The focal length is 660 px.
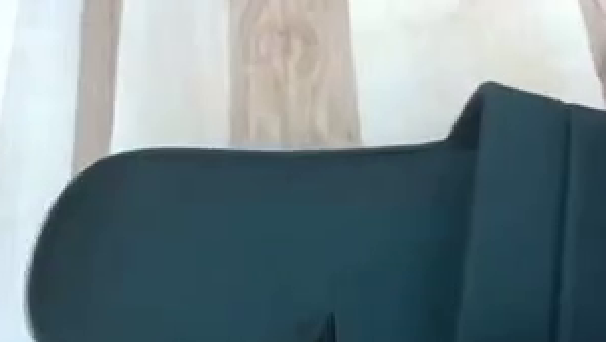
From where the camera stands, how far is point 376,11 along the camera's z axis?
24.9 centimetres

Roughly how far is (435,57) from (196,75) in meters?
0.088

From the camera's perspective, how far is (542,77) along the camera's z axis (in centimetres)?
22.2

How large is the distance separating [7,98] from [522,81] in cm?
19.0

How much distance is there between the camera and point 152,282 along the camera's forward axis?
19.1 centimetres

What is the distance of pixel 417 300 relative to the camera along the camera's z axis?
169mm

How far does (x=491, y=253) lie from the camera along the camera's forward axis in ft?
0.442

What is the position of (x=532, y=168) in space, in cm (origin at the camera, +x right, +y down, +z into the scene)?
(5.1, -0.1, 14.1)

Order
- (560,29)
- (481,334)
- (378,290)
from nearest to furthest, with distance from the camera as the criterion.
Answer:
(481,334)
(378,290)
(560,29)

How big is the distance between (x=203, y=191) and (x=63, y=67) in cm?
10.2

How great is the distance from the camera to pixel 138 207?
0.654 feet

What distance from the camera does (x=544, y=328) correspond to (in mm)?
132

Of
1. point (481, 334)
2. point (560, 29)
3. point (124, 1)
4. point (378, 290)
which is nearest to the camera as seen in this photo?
point (481, 334)

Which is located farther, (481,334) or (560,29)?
(560,29)

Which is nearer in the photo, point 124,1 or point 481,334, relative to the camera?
point 481,334

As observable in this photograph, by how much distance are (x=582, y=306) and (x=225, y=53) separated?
168mm

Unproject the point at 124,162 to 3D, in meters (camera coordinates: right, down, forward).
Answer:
(-0.051, -0.002, 0.206)

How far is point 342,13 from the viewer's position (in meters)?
0.253

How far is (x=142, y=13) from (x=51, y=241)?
111mm

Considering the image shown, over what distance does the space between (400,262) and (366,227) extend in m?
0.014

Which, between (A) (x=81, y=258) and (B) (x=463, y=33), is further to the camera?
(B) (x=463, y=33)

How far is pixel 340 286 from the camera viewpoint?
0.587 feet

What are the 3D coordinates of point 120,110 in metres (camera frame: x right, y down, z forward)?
(-0.064, -0.021, 0.255)
